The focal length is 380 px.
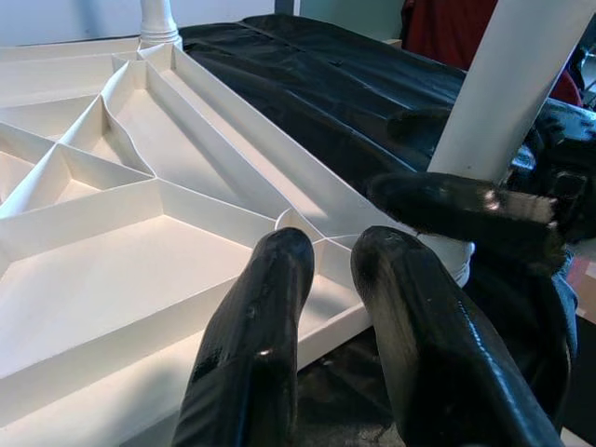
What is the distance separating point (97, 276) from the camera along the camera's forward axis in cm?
20.1

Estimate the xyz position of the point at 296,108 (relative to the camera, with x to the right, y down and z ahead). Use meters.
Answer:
(-0.004, -0.125, 0.414)

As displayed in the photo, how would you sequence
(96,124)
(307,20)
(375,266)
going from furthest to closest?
(307,20) > (96,124) > (375,266)

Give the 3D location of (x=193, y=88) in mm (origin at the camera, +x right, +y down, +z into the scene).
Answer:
(-116, -146, 412)

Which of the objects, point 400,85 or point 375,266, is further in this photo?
point 400,85

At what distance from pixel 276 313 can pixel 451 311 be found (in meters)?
0.03

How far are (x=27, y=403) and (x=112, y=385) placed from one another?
0.092ft

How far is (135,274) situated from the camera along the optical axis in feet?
0.66

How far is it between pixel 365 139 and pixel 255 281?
31.5 centimetres

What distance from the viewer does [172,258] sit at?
8.31 inches

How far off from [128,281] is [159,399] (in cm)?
7.1

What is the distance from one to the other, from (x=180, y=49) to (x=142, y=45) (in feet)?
0.15

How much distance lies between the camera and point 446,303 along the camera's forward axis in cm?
6.5

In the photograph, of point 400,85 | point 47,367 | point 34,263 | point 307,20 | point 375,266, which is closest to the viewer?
point 375,266

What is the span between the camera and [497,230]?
0.14 meters

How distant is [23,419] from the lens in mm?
141

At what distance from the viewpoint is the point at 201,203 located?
222mm

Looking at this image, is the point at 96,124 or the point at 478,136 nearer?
the point at 478,136

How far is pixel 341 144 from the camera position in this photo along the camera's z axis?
1.201ft

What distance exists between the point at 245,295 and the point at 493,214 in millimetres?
108

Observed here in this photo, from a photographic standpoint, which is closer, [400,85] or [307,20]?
[400,85]

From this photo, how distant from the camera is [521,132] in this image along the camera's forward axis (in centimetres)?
15.4

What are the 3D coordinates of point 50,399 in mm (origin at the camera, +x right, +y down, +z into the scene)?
(-96, 68, 145)
